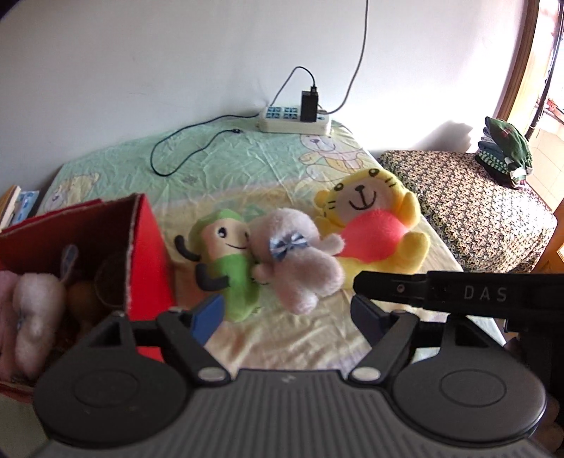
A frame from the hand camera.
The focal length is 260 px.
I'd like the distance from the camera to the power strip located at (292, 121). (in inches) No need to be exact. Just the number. 22
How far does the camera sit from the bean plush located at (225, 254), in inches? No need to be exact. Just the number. 11
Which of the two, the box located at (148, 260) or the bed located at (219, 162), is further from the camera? bed
